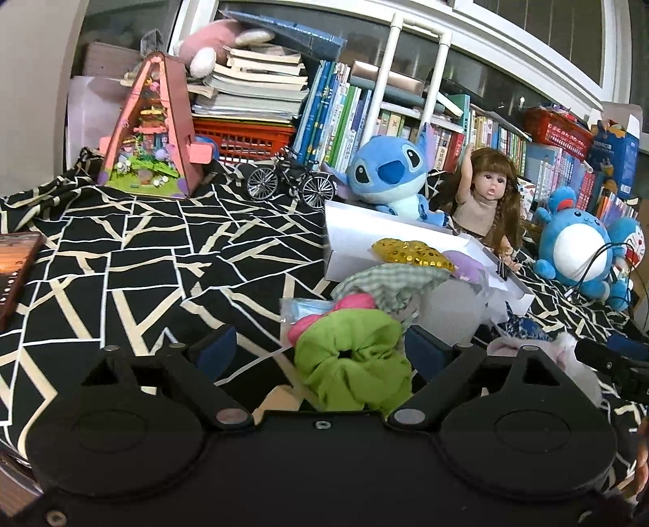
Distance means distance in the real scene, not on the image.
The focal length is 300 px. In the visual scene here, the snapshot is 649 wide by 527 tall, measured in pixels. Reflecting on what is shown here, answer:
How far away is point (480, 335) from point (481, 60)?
2.681 feet

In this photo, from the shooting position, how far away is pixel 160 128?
0.416 m

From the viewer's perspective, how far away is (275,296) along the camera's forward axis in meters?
0.281

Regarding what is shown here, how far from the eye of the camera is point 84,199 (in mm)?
353

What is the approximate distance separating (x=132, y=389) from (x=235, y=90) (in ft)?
1.879

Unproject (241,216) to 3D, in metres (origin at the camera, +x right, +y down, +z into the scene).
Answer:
(-0.121, -0.059, 0.440)

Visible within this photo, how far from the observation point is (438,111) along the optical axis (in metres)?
0.576

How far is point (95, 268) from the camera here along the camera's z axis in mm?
236

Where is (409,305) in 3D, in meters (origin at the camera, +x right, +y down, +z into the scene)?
(0.065, 0.037, 0.217)

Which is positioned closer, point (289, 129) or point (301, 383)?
point (301, 383)

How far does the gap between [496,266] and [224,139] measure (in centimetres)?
55.7

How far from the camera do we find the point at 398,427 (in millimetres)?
56

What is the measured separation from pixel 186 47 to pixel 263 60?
169 mm

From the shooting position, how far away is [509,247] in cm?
52.7

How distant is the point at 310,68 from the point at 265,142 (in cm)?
18.6

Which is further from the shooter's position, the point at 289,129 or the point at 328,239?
the point at 289,129

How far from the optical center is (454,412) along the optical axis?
2.23 inches

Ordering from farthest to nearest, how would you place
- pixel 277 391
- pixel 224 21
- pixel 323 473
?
pixel 224 21, pixel 277 391, pixel 323 473

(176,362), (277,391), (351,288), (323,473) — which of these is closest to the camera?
(323,473)

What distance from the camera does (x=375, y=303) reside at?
0.211 metres

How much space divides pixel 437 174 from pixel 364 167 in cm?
20.1

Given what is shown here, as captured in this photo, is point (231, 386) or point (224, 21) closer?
point (231, 386)

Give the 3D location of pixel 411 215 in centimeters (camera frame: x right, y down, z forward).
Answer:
(16.2, -7.4, 53.9)
